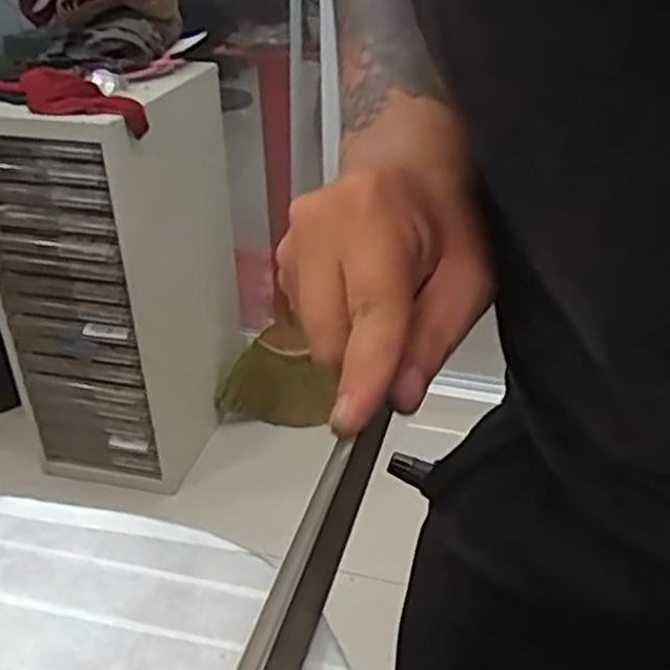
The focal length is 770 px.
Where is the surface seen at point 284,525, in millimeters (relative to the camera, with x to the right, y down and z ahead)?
(-121, 456, 1824)

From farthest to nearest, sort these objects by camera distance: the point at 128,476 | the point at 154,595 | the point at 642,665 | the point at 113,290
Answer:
the point at 128,476 → the point at 113,290 → the point at 642,665 → the point at 154,595

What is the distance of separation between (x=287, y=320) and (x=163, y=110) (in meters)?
0.485

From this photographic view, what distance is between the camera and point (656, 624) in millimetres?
461

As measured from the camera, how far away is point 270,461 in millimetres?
1819

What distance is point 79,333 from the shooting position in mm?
1342

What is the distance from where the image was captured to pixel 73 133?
114.2 centimetres

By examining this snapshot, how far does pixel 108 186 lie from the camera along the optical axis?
46.28 inches

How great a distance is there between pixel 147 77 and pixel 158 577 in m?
1.261

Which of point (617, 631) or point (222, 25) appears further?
point (222, 25)

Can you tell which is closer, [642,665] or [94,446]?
[642,665]

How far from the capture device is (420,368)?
0.253 metres

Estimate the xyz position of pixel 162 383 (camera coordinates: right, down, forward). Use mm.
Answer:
(-314, 89, 1405)

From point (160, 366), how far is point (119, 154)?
15.53 inches

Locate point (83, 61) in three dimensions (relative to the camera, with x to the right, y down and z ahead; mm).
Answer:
(-418, -454, 1310)

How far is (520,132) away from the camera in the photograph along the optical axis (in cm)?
26.2

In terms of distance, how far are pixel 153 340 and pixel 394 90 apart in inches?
42.65

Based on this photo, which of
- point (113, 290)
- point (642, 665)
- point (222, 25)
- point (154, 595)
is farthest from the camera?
point (222, 25)

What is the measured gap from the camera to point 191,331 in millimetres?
1488

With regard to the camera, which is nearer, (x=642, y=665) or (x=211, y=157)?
(x=642, y=665)

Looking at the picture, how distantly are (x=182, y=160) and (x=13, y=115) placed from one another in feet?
0.952

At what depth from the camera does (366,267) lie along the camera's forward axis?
248mm

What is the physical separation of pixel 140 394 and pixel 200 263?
11.32 inches
